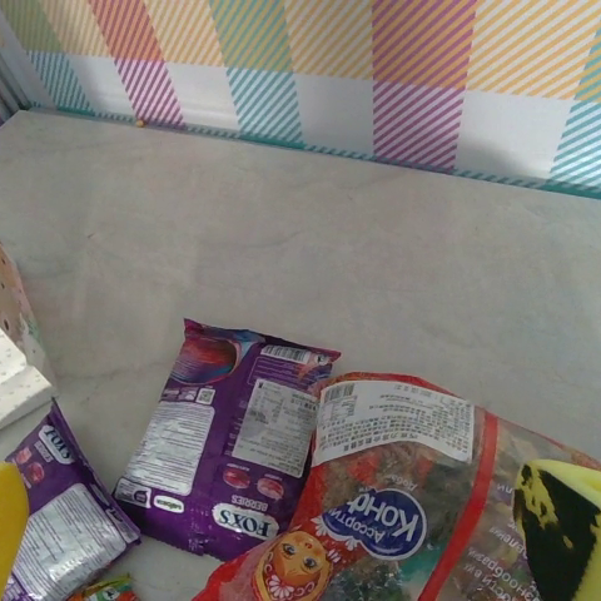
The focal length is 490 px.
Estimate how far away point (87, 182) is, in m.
0.614
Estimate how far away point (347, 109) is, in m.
0.519
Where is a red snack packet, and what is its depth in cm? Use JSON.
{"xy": [405, 513], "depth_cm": 23.2}
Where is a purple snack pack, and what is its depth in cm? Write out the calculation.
Position in the image: (214, 476)
Endpoints: (187, 549), (264, 334)
Size in the image = √((264 - 187)² + (549 - 334)²) = 228 px
Physical size ≈ 16.3 cm
Distance = focal length × physical size / size in the image = 490 × 16.3 / 228 = 35.0 cm
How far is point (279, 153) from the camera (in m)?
0.570
